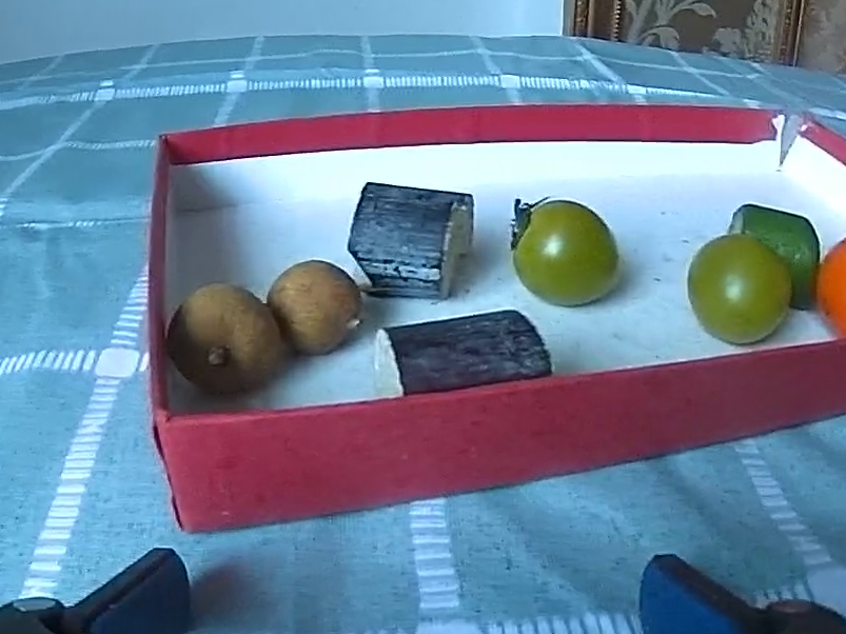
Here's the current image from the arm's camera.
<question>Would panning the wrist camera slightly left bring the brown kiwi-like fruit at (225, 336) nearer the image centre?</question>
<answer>Yes.</answer>
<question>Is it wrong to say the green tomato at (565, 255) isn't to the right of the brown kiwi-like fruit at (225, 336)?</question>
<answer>Yes.</answer>
